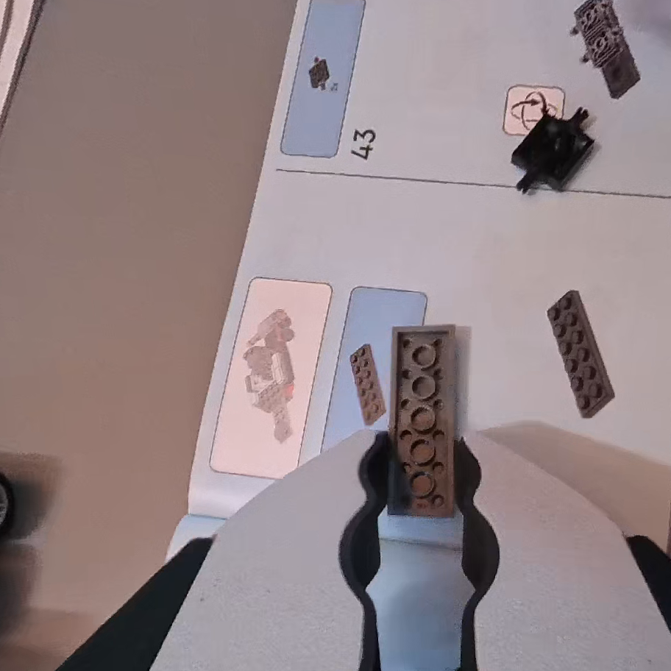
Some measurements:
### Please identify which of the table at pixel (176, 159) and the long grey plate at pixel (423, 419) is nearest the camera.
long grey plate

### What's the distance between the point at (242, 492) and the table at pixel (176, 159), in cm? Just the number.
10.3

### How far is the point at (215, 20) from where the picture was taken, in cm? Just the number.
22.0

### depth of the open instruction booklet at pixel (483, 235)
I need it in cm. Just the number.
16.9

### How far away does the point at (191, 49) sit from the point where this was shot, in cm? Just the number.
21.7

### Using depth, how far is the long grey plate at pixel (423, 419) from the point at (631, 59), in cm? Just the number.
12.1

